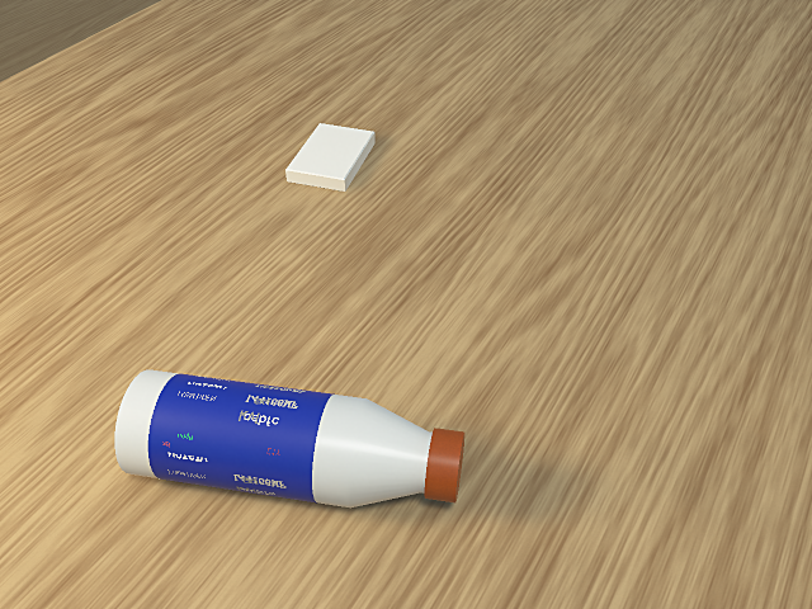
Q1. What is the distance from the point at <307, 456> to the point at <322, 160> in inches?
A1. 10.3 inches

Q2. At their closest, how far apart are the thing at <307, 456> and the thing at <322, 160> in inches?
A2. 7.7 inches

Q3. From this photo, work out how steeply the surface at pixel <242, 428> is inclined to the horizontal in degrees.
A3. 27°

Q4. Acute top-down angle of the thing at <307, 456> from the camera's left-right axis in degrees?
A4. 10°

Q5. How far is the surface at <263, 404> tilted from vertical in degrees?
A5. 87°

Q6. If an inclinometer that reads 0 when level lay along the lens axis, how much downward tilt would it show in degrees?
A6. 44°

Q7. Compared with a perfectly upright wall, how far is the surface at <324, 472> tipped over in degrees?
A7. 30°

